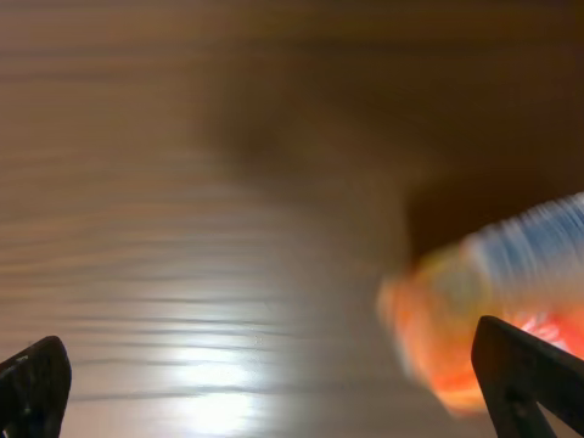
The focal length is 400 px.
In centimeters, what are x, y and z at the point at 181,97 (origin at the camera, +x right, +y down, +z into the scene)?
(-4.3, -4.7, 15.1)

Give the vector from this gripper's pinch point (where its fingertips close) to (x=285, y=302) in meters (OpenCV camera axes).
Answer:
(0.005, -0.001, 0.066)

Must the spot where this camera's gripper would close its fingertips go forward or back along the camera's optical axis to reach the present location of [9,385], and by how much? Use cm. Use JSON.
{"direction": "back", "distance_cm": 2.6}

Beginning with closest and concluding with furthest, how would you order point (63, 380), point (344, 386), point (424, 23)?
point (63, 380) < point (424, 23) < point (344, 386)

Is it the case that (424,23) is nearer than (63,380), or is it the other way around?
(63,380)

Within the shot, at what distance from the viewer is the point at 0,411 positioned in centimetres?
6.6

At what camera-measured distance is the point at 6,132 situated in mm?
156

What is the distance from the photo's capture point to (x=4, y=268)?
6.57 inches

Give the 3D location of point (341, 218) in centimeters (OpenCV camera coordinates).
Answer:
(1.9, 0.0, 15.3)

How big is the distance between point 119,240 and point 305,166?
83 mm

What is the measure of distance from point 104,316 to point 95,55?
0.361 feet

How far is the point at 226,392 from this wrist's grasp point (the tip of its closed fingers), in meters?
0.089

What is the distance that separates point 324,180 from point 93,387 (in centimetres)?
14.1

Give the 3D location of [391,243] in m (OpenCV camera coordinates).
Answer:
(0.038, 0.010, 0.155)

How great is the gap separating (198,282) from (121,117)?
0.244 feet

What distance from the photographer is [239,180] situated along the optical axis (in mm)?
155

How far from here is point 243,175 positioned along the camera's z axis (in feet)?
0.506

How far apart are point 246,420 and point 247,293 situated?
59 millimetres

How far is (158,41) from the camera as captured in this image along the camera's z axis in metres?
0.149

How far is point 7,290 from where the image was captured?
16.8 centimetres

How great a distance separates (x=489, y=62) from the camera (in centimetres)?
14.4

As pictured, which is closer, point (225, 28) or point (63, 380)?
point (63, 380)

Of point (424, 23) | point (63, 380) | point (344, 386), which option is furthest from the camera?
point (344, 386)

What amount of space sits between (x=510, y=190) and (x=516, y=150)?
15 mm

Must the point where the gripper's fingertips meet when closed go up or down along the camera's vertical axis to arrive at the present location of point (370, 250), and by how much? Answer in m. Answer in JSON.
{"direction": "up", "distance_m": 0.022}

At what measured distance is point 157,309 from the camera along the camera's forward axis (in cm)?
16.6

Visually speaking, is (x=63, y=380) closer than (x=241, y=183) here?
Yes
